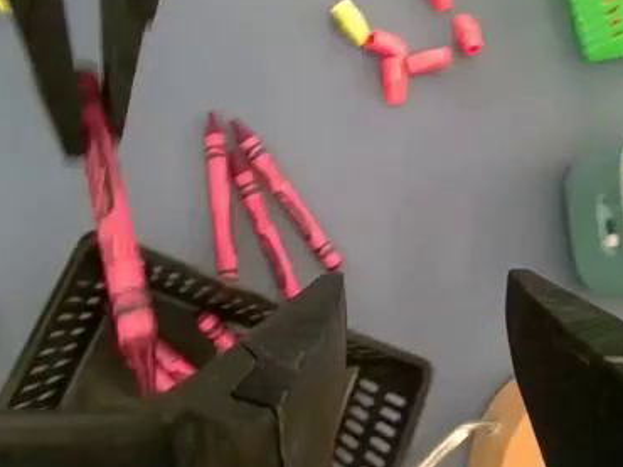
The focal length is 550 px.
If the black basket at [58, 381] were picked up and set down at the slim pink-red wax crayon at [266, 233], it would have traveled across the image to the right.
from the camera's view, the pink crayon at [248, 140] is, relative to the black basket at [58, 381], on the right.
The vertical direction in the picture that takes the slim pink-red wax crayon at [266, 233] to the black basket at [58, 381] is down.
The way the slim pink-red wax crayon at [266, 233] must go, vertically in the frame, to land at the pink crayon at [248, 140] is up.
